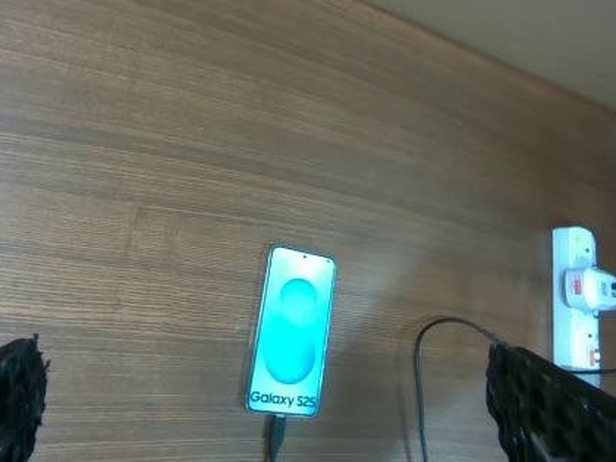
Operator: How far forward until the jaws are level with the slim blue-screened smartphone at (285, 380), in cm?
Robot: 23.8 cm
